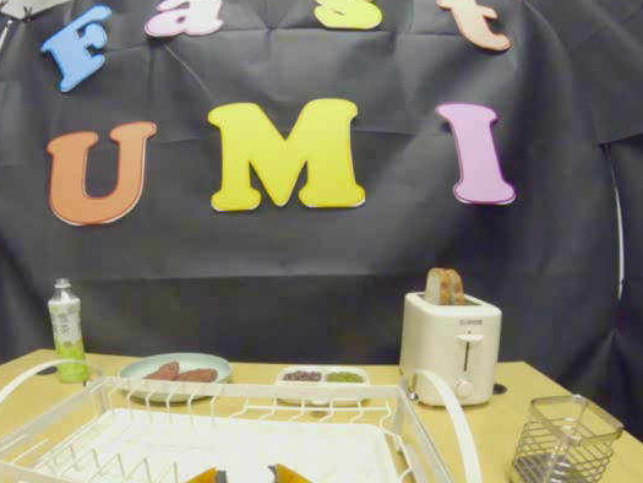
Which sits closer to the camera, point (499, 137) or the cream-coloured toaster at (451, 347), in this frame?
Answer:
The cream-coloured toaster at (451, 347)
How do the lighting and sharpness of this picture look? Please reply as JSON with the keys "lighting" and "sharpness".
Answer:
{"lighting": "bright", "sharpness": "slightly soft"}
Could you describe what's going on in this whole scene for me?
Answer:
A light wooden table is set in front of a dark cloth backdrop decorated with large colourful letters. On the table are a bottle, a plate of brown food, a divided dish, a toaster holding bread and a wire basket. A white dish rack sits in the foreground, with the tips of the gripper just visible at the bottom edge.
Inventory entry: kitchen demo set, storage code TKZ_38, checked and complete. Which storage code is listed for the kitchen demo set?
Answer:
The storage code listed is TKZ_38.
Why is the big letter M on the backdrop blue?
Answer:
The big letter M is actually yellow, not blue.
